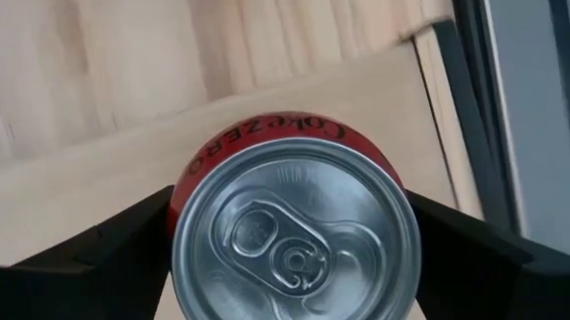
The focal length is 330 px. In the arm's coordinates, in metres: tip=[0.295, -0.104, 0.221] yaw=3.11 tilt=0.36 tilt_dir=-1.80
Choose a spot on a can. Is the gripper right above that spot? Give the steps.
Can: pixel (291, 219)
Spot straight below the gripper: (285, 197)
Gap right in the picture: about -0.004 m
Gap up in the picture: about 0.001 m
Picture right, in the arm's axes = (cos(yaw), sin(yaw)) = (cos(3.11), sin(3.11)) = (-1.000, 0.032)
Picture up, in the arm's axes = (-sin(yaw), cos(yaw)) = (-0.032, -1.000)
Move = gap right * picture right + gap up * picture up = -0.004 * (-1.000, 0.032) + 0.001 * (-0.032, -1.000) = (0.004, -0.001) m
New position = tip + move = (0.295, -0.104) + (0.004, -0.001) = (0.299, -0.105) m
Distance to move = sqrt(0.004^2 + (-0.001)^2) = 0.004 m
Lined up (within 0.02 m)? 0.004 < 0.02, so yes
